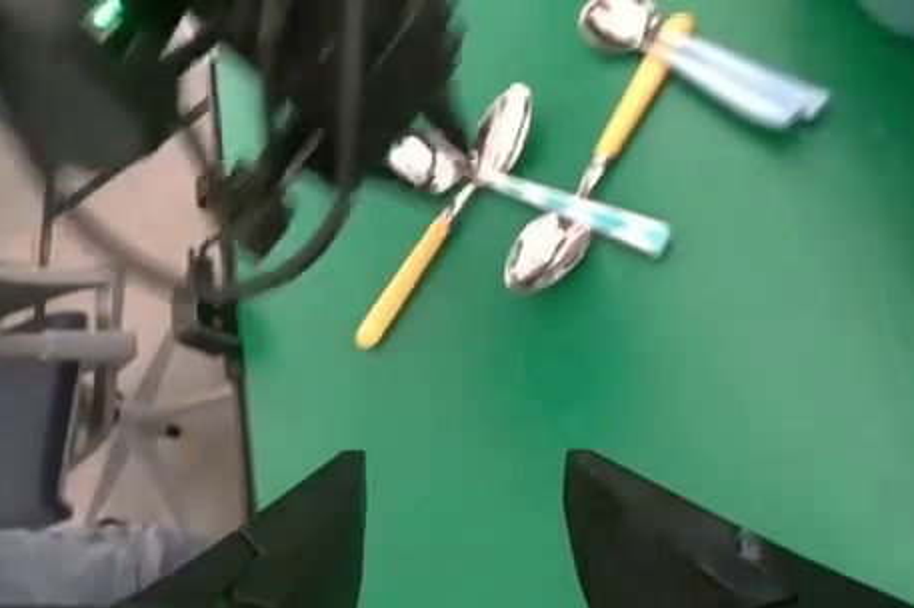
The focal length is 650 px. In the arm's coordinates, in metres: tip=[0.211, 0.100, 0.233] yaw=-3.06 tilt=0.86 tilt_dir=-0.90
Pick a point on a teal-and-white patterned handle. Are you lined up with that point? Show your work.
Teal-and-white patterned handle: at (631, 229)
Going straight down, the gripper lands at: (703, 542)
Offset right in the picture ≈ -0.015 m
Offset up in the picture ≈ 0.166 m
Picture right, in the arm's axes = (cos(yaw), sin(yaw)) = (cos(-3.06), sin(-3.06)) = (-0.997, -0.082)
Picture up, in the arm's axes = (-sin(yaw), cos(yaw)) = (0.082, -0.997)
Move = offset right × picture right + offset up × picture up = -0.015 × (-0.997, -0.082) + 0.166 × (0.082, -0.997) = (0.029, -0.164) m
New position = tip + move = (0.211, 0.100) + (0.029, -0.164) = (0.240, -0.064) m
Distance to move = √(0.029² + (-0.164)²) = 0.167 m
Lined up (within 0.02 m)? 0.167 ≥ 0.02, so no
